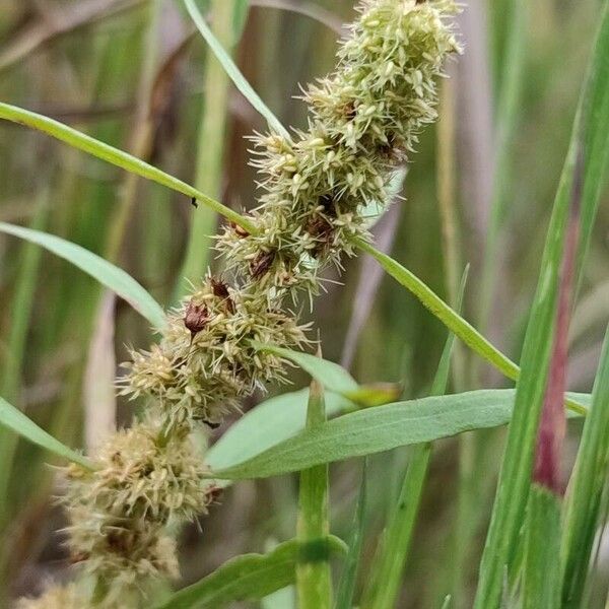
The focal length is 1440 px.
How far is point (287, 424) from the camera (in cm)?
15.2
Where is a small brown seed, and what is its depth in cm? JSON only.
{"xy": [196, 318], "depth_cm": 12.1}
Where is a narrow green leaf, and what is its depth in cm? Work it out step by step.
Location: (382, 431)
Edges: (211, 474), (589, 395)
Apparent span = √((589 - 211)² + (474 - 395)²) = 386 px
Physical span ≈ 3.3 cm
Distance = focal length × physical span / apparent span = 1440 × 3.3 / 386 = 12.3 cm
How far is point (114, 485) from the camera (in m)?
0.126
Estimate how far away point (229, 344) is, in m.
0.119
